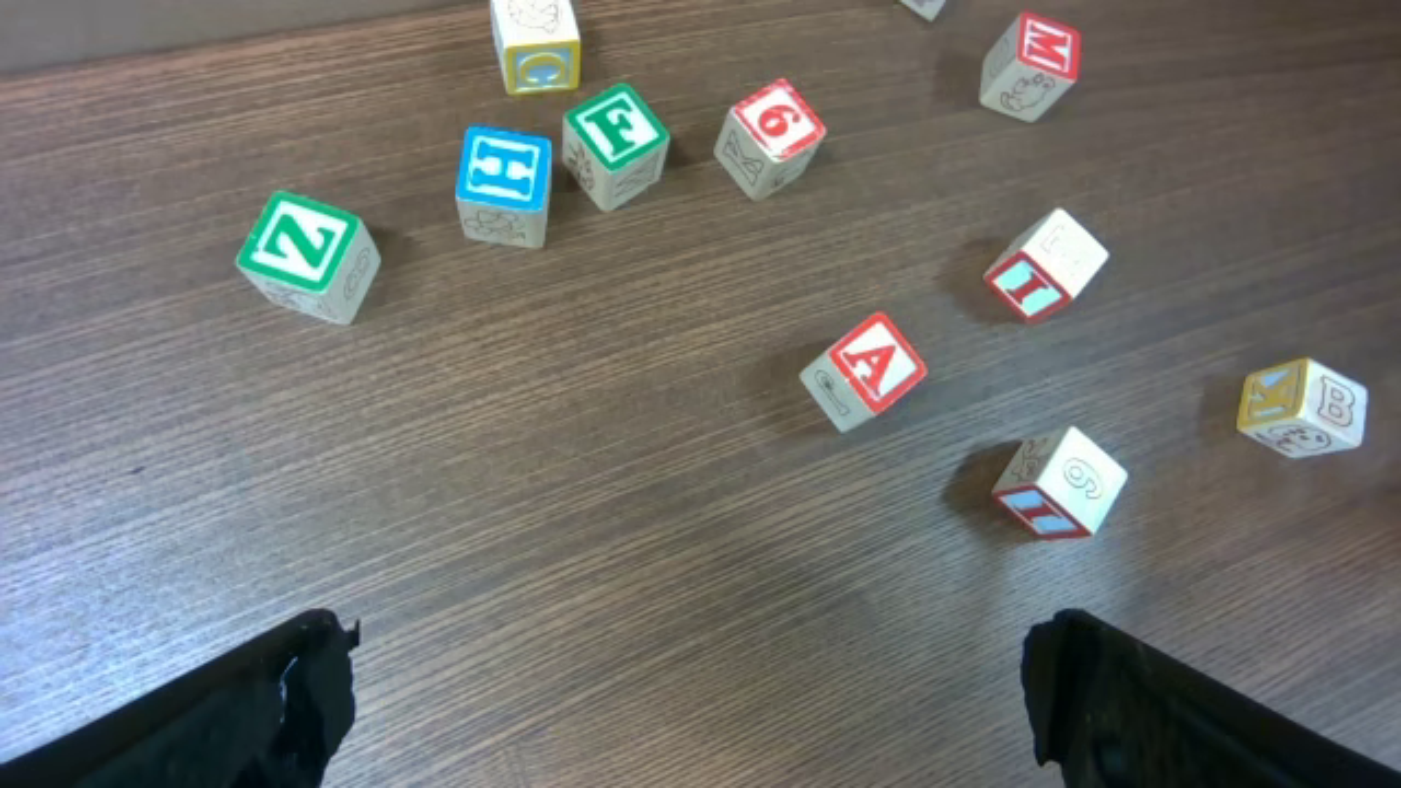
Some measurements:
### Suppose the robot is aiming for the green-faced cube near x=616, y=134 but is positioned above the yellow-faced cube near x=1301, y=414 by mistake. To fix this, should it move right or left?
left

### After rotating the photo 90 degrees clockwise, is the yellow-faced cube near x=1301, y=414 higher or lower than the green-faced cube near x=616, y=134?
lower

